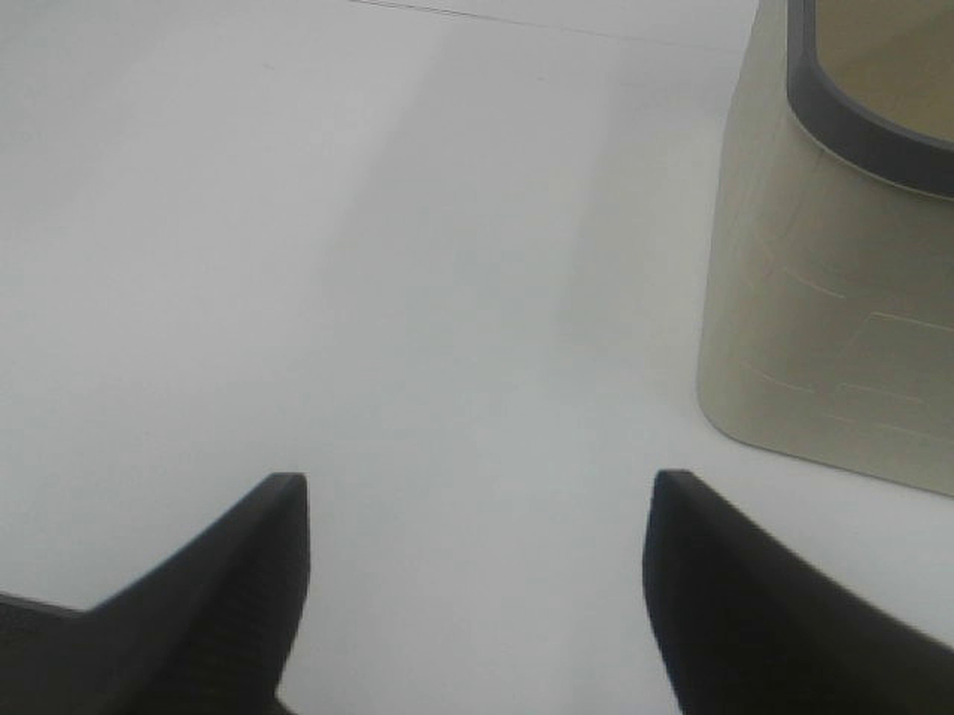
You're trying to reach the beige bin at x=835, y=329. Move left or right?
right
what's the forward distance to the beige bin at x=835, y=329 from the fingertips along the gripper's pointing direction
roughly 19.4 cm
